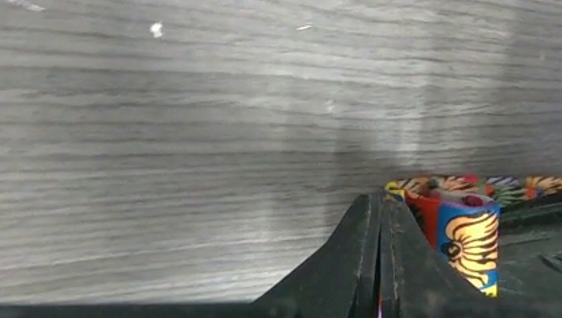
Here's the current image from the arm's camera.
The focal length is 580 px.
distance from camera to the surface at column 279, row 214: 0.164 m
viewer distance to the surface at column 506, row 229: 0.162 m
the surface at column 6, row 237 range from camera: 0.138 m
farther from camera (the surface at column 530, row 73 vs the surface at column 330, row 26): the surface at column 530, row 73
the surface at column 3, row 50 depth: 0.128 m
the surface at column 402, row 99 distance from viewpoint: 0.171 m
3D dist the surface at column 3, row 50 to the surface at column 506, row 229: 0.132 m
